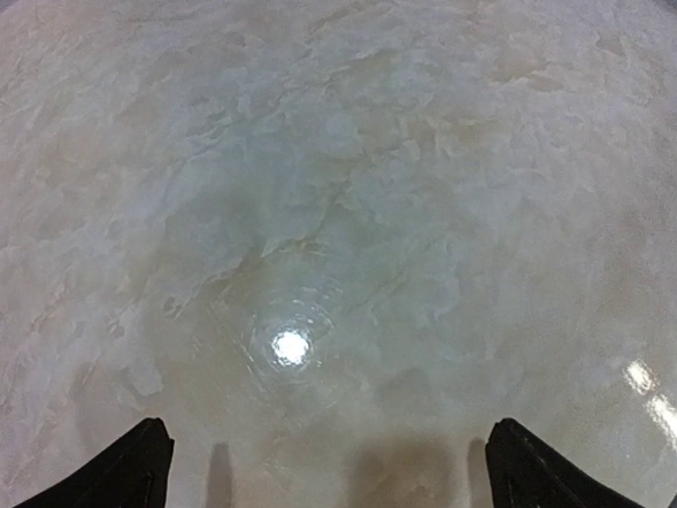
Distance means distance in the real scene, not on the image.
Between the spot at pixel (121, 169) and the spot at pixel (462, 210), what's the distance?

0.170 metres

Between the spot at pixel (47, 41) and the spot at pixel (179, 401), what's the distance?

0.325 metres

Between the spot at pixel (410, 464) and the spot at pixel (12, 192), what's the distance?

0.254 metres

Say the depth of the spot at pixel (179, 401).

0.135 metres

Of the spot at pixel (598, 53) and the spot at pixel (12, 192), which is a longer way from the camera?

the spot at pixel (598, 53)

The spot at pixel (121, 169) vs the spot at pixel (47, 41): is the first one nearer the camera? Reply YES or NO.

YES

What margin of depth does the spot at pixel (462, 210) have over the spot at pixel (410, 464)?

0.040 metres

